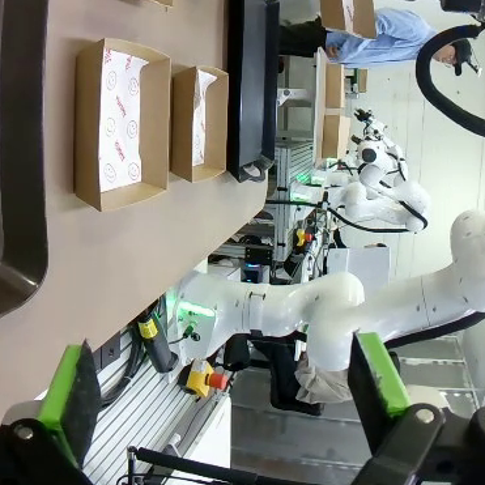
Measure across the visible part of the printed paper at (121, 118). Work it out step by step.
Physical size ≈ 13.0 cm
Edge pixels: (117, 187), (125, 54)
Size in pixels = √((125 - 117)² + (187 - 54)²) = 133 px
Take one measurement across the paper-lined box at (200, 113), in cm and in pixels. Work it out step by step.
Physical size ≈ 15.3 cm
Edge pixels: (200, 67), (200, 179)
Size in pixels = 179 - 67 = 112 px
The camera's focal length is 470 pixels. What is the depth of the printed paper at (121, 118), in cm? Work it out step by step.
Distance from the camera = focal length · physical size / size in pixels = 470 · 13.0 / 133 = 45.9 cm
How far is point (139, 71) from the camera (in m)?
0.470
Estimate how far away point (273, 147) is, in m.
1.050
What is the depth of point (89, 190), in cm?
39.4
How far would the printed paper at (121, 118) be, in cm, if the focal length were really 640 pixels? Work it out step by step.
Distance from the camera = focal length · physical size / size in pixels = 640 · 13.0 / 133 = 62.6 cm
